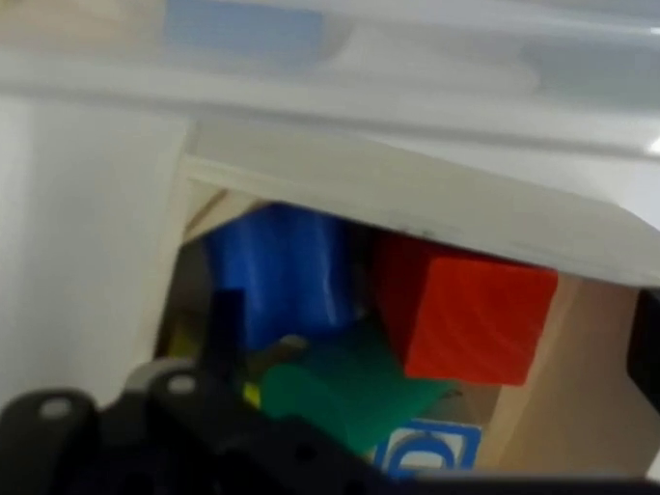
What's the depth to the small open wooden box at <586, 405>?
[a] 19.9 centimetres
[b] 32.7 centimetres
[a]
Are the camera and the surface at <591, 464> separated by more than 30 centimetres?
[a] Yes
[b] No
[b]
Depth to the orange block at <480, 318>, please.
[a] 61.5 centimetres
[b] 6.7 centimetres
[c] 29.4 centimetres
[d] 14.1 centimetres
[d]
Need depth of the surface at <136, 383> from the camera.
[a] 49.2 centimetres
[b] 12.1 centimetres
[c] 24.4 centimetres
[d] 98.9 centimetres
[b]
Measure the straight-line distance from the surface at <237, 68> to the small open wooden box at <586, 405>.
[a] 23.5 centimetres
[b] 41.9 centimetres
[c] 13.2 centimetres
[c]
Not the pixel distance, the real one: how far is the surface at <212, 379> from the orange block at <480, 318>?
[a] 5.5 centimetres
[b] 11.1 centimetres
[a]
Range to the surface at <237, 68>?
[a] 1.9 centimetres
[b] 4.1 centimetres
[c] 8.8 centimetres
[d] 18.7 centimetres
[d]
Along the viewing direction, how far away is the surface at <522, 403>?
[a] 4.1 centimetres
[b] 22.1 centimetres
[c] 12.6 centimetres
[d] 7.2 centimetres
[b]
